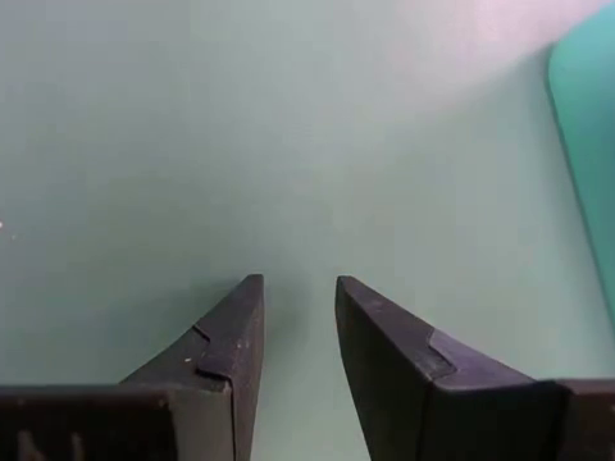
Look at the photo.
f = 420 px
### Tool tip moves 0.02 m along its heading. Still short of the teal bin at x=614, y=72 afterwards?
Yes

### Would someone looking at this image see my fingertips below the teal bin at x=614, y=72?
Yes

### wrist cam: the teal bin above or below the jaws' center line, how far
0.057 m up

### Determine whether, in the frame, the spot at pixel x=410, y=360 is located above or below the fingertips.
Below

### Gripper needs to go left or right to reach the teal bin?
Right

